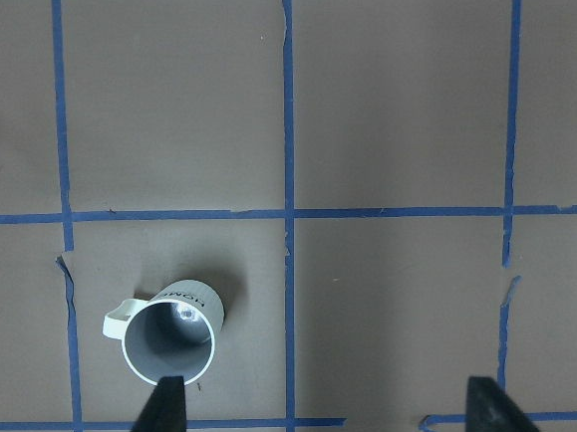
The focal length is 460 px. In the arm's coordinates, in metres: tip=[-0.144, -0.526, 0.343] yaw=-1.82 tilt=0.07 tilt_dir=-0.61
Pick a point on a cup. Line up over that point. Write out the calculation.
Cup: at (165, 332)
Spot straight below the gripper: (293, 260)
Error right in the image: about -0.143 m
Error up in the image: about -0.077 m
Image right, in the arm's axes = (cos(yaw), sin(yaw)) = (cos(-1.82), sin(-1.82)) = (-0.247, -0.969)
Image up, in the arm's axes = (-sin(yaw), cos(yaw)) = (0.969, -0.247)
Move = error right * image right + error up * image up = -0.143 * (-0.247, -0.969) + (-0.077) * (0.969, -0.247) = (-0.039, 0.158) m
Target = tip + move = (-0.144, -0.526) + (-0.039, 0.158) = (-0.183, -0.368) m
Length of the move = sqrt((-0.039)^2 + 0.158^2) = 0.163 m
Lined up already (within 0.02 m)? 0.163 >= 0.02, so no
